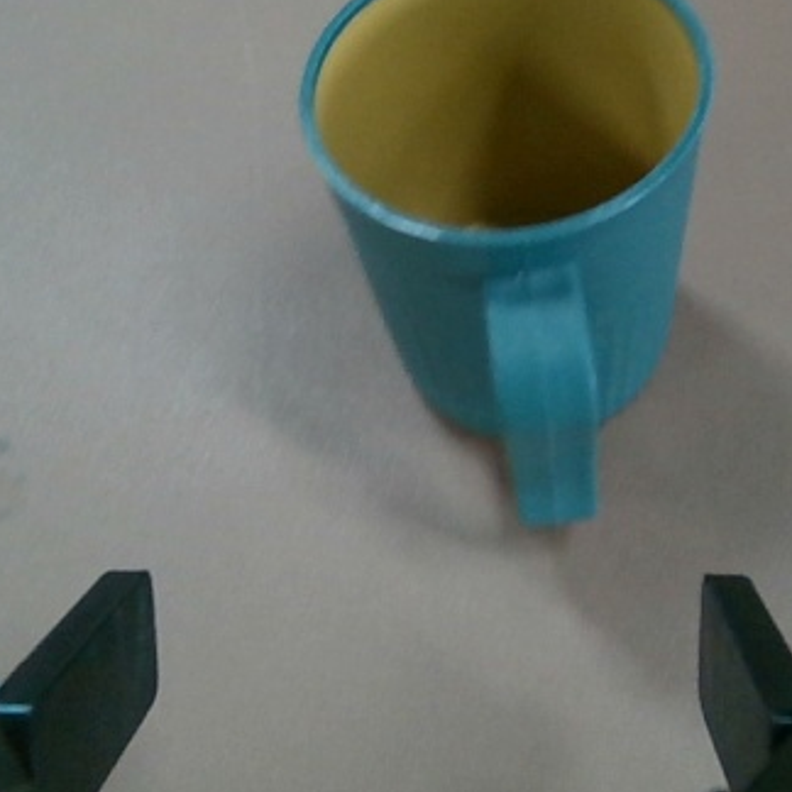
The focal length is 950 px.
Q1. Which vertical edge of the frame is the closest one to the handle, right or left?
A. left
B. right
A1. B

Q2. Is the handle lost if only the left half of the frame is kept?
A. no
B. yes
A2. B

